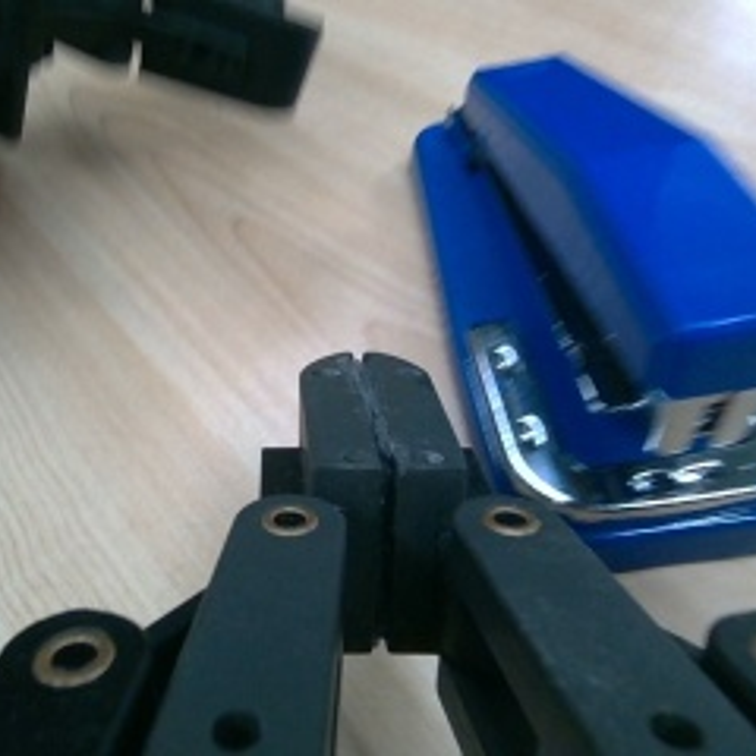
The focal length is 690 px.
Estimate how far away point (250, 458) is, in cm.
15.1
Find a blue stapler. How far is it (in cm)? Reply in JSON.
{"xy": [647, 310], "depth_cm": 9.2}
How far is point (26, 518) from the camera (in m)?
0.15
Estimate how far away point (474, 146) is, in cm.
18.0
